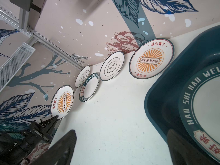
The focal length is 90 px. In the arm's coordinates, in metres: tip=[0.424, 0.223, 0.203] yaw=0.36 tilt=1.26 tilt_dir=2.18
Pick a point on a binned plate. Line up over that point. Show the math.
Binned plate: at (218, 106)
Where the gripper would land: (171, 149)
Error right in the picture ≈ 0.111 m
Error up in the picture ≈ 0.053 m
Picture right, in the arm's axes = (cos(yaw), sin(yaw)) = (cos(0.36), sin(0.36)) = (0.936, 0.352)
Picture up, in the arm's axes = (-sin(yaw), cos(yaw)) = (-0.352, 0.936)
Move = error right × picture right + error up × picture up = 0.111 × (0.936, 0.352) + 0.053 × (-0.352, 0.936) = (0.085, 0.089) m
Goal = tip + move = (0.424, 0.223) + (0.085, 0.089) = (0.509, 0.312) m
Length of the move = √(0.085² + 0.089²) = 0.123 m
Already lined up (within 0.02 m)? 0.123 ≥ 0.02, so no
